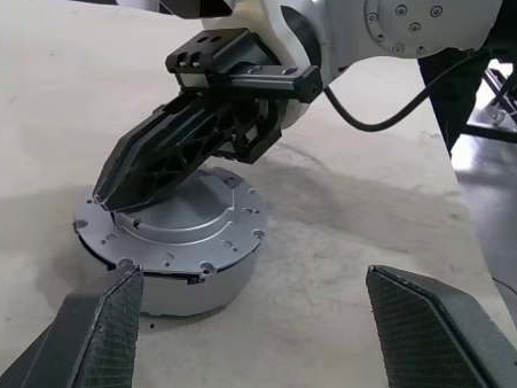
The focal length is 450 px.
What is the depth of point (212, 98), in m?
0.22
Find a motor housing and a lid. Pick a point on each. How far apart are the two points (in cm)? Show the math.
Motor housing: at (192, 292), depth ≈ 20.8 cm
Lid: at (213, 211), depth ≈ 22.3 cm
Gap in the image plane ≈ 3.9 cm
Depth gap = 22.3 - 20.8 = 1.5 cm
Straight-line distance = √(gap in the image plane² + depth gap²) = √(3.9² + 1.5²) = 4.2 cm
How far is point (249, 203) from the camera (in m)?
0.24
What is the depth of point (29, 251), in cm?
24.9
